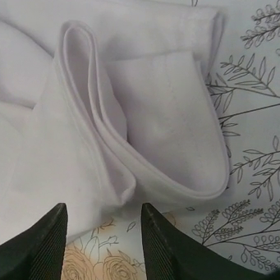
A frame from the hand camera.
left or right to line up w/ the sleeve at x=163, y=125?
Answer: right
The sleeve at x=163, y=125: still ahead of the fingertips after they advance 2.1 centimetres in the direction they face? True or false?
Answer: true
